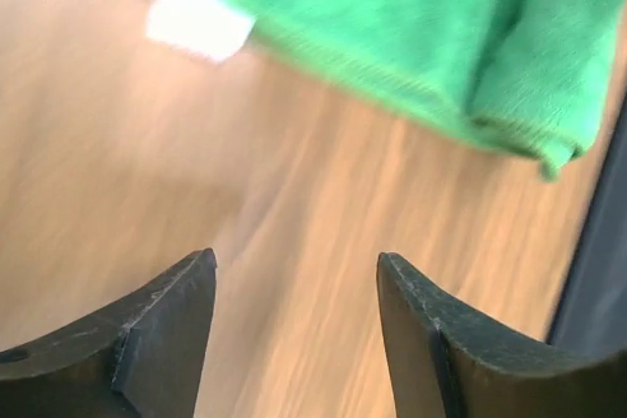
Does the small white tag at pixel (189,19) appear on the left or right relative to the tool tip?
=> left
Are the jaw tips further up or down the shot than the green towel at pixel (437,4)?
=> down
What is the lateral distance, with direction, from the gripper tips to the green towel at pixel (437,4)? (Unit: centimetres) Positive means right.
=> 5.9
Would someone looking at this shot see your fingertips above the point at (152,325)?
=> yes
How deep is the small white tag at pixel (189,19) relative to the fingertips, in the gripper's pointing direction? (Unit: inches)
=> 2.8
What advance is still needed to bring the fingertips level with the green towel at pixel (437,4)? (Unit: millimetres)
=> 121
